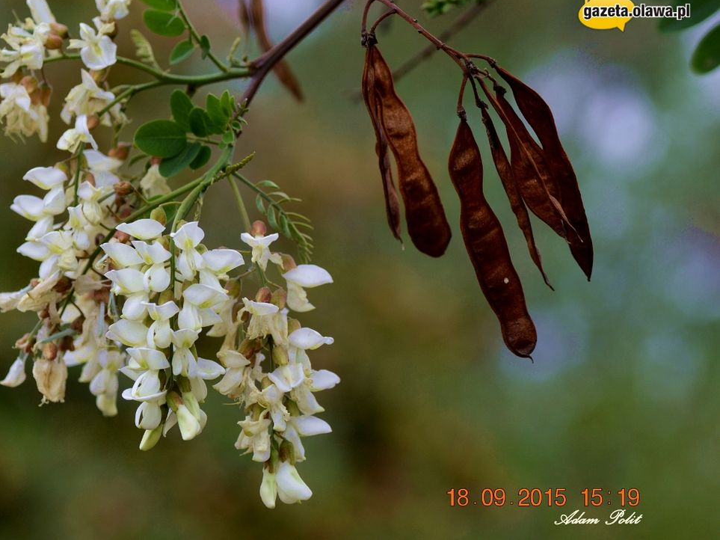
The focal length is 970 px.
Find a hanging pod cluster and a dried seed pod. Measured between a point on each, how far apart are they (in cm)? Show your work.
Hanging pod cluster: pixel (477, 218), depth ≈ 32.9 cm
Dried seed pod: pixel (489, 246), depth ≈ 32.8 cm
Gap in the image plane ≈ 1.0 cm
Depth gap = 32.9 − 32.8 = 0.1 cm
Total distance = √(gap in the image plane² + depth gap²) = √(1.0² + 0.1²) = 1.0 cm
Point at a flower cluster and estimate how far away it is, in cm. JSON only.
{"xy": [29, 78], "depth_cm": 37.6}
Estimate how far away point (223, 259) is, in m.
0.33
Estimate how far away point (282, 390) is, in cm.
33.7
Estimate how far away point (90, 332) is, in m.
0.37
